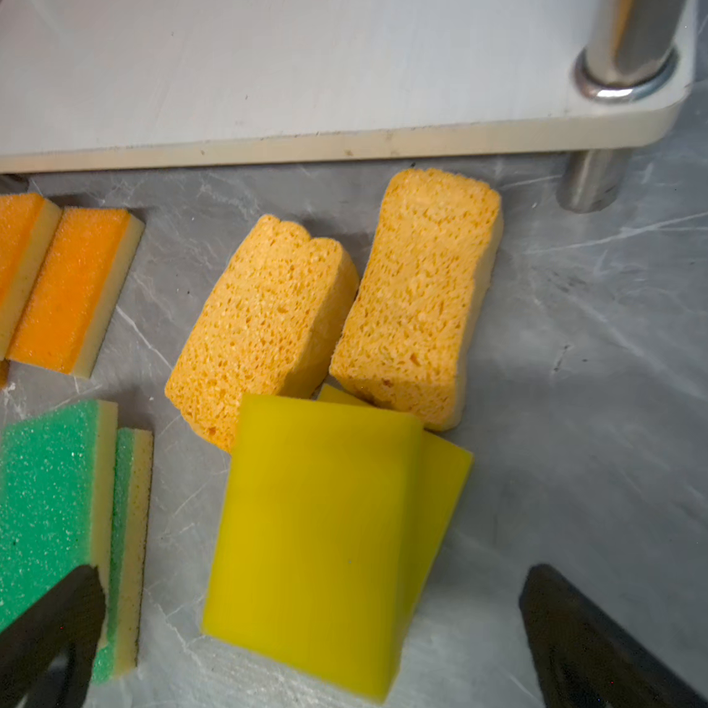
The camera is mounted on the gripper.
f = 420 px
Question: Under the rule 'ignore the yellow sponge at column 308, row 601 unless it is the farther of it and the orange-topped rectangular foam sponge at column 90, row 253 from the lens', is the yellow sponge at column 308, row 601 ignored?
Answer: yes

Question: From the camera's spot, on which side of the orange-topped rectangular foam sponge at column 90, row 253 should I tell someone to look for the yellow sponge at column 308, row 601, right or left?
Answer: right

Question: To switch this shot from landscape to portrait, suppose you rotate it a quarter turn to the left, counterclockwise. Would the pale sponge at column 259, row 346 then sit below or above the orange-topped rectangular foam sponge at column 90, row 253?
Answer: above

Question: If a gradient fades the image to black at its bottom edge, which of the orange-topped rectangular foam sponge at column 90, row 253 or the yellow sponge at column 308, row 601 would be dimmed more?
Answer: the yellow sponge

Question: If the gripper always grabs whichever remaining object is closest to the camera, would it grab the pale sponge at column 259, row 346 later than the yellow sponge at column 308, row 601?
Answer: yes

